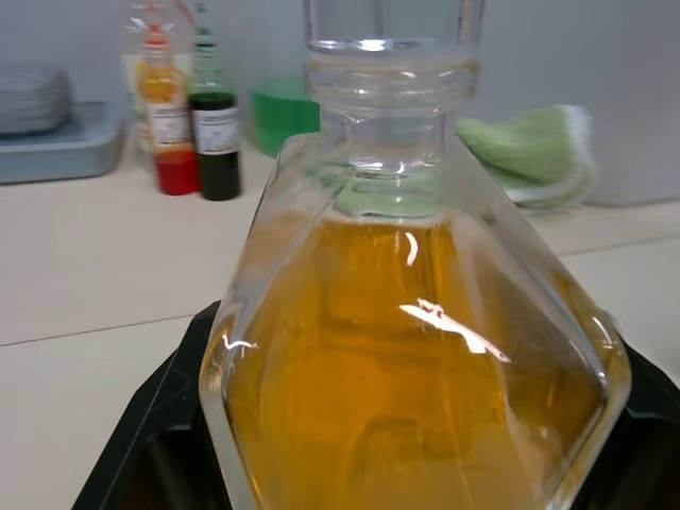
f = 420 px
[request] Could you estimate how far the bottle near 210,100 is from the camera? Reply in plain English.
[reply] Seen from the camera, the bottle near 210,100 lies at a depth of 31.9 cm.
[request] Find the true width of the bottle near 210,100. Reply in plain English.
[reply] The span of the bottle near 210,100 from edge to edge is 3.4 cm.
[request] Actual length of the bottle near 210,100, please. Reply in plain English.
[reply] Measured end to end, the bottle near 210,100 is approximately 13.1 cm.
